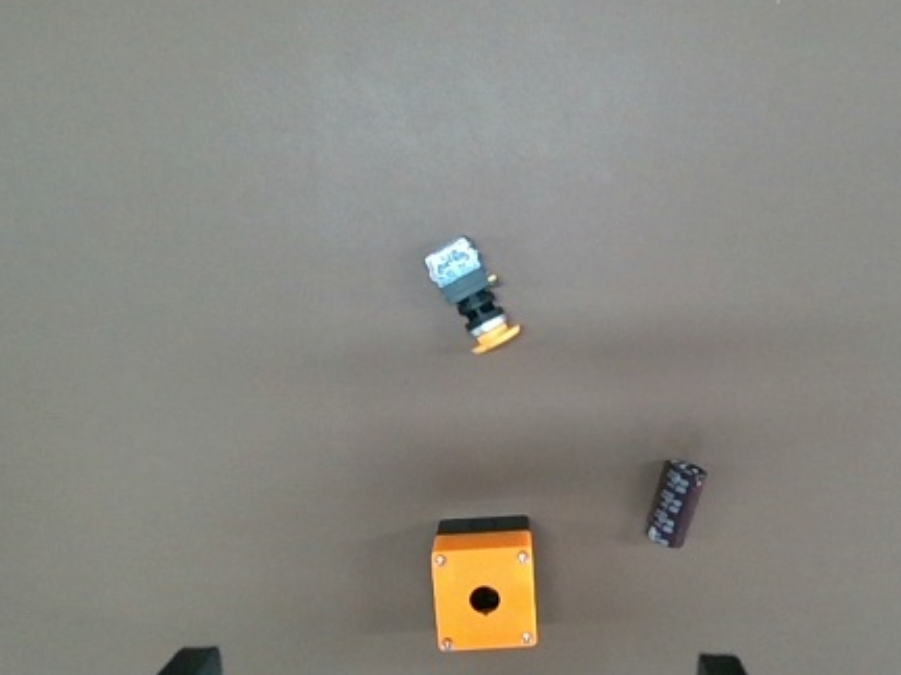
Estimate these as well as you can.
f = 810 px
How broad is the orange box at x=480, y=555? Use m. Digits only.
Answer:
0.072
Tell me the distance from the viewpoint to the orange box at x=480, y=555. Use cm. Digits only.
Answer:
57.3
